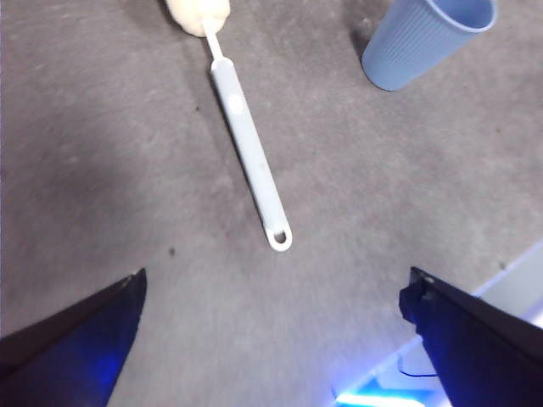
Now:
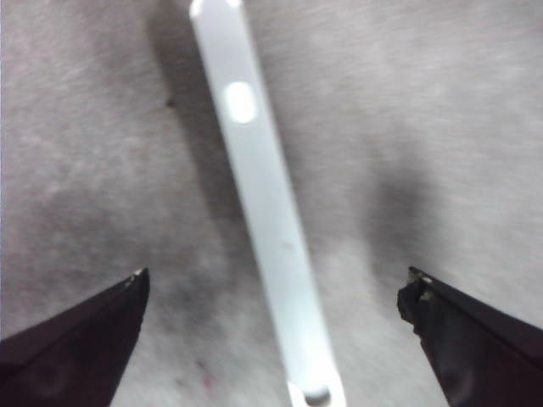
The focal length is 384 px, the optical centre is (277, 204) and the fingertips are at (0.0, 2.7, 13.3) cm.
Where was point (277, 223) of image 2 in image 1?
[256, 155]
